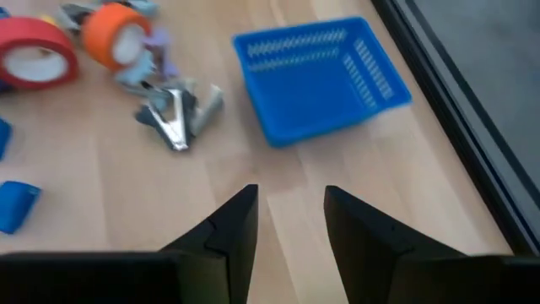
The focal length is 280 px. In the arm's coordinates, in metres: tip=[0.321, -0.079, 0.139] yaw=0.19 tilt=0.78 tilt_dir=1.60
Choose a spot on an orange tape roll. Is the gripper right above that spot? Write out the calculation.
Orange tape roll: pixel (117, 38)
Where the gripper would land: (253, 239)
Gap right in the image ≈ -0.133 m
Gap up in the image ≈ 0.164 m
Image right, in the arm's axes = (cos(yaw), sin(yaw)) = (cos(0.19), sin(0.19)) = (0.982, 0.189)
Image up, in the arm's axes = (-sin(yaw), cos(yaw)) = (-0.189, 0.982)
Move = gap right × image right + gap up × image up = -0.133 × (0.982, 0.189) + 0.164 × (-0.189, 0.982) = (-0.162, 0.136) m
Target = tip + move = (0.321, -0.079) + (-0.162, 0.136) = (0.159, 0.057) m
Distance to move = √((-0.162)² + 0.136²) = 0.212 m
Lined up (within 0.02 m)? 0.212 ≥ 0.02, so no
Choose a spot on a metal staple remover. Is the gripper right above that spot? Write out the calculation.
Metal staple remover: pixel (173, 114)
Where the gripper would land: (253, 239)
Gap right in the image ≈ -0.085 m
Gap up in the image ≈ 0.118 m
Image right, in the arm's axes = (cos(yaw), sin(yaw)) = (cos(0.19), sin(0.19)) = (0.982, 0.189)
Image up, in the arm's axes = (-sin(yaw), cos(yaw)) = (-0.189, 0.982)
Move = gap right × image right + gap up × image up = -0.085 × (0.982, 0.189) + 0.118 × (-0.189, 0.982) = (-0.106, 0.100) m
Target = tip + move = (0.321, -0.079) + (-0.106, 0.100) = (0.215, 0.021) m
Distance to move = √((-0.106)² + 0.100²) = 0.146 m
Lined up (within 0.02 m)? 0.146 ≥ 0.02, so no
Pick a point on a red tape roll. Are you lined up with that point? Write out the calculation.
Red tape roll: pixel (34, 55)
Where the gripper would land: (253, 239)
Gap right in the image ≈ -0.198 m
Gap up in the image ≈ 0.141 m
Image right, in the arm's axes = (cos(yaw), sin(yaw)) = (cos(0.19), sin(0.19)) = (0.982, 0.189)
Image up, in the arm's axes = (-sin(yaw), cos(yaw)) = (-0.189, 0.982)
Move = gap right × image right + gap up × image up = -0.198 × (0.982, 0.189) + 0.141 × (-0.189, 0.982) = (-0.221, 0.101) m
Target = tip + move = (0.321, -0.079) + (-0.221, 0.101) = (0.100, 0.022) m
Distance to move = √((-0.221)² + 0.101²) = 0.243 m
Lined up (within 0.02 m)? 0.243 ≥ 0.02, so no
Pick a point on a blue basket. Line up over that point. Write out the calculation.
Blue basket: pixel (316, 76)
Where the gripper would land: (253, 239)
Gap right in the image ≈ 0.069 m
Gap up in the image ≈ 0.186 m
Image right, in the arm's axes = (cos(yaw), sin(yaw)) = (cos(0.19), sin(0.19)) = (0.982, 0.189)
Image up, in the arm's axes = (-sin(yaw), cos(yaw)) = (-0.189, 0.982)
Move = gap right × image right + gap up × image up = 0.069 × (0.982, 0.189) + 0.186 × (-0.189, 0.982) = (0.033, 0.196) m
Target = tip + move = (0.321, -0.079) + (0.033, 0.196) = (0.354, 0.117) m
Distance to move = √(0.033² + 0.196²) = 0.199 m
Lined up before moving (within 0.02 m)? 0.199 ≥ 0.02, so no
